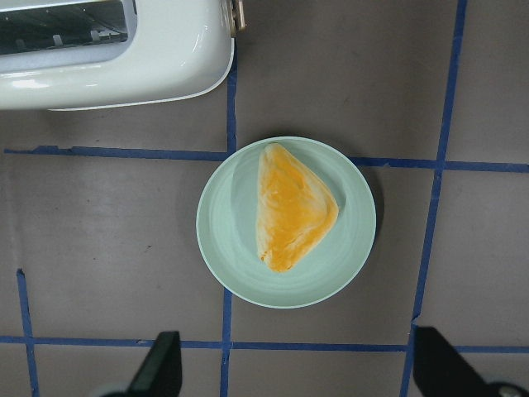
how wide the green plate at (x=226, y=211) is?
7.8 in

